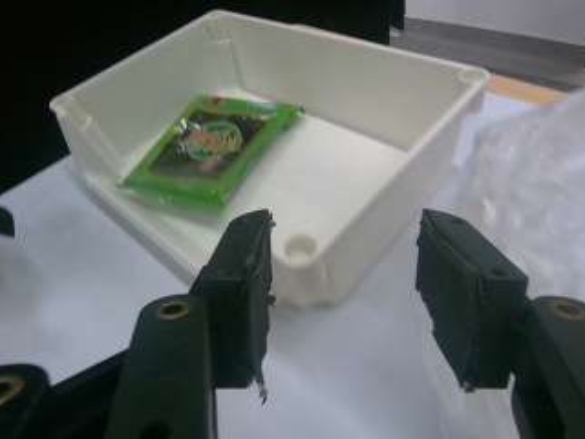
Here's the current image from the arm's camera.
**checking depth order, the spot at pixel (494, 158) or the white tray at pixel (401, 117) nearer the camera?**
Should be the spot at pixel (494, 158).

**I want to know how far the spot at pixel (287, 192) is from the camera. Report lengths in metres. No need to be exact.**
It's about 0.33 m away.

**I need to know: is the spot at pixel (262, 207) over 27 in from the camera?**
No

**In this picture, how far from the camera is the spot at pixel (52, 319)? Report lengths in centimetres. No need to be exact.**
Roughly 29 cm from the viewpoint.

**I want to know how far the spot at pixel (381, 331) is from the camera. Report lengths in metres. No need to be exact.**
It's 0.24 m away.

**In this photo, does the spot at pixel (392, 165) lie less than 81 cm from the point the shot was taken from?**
Yes

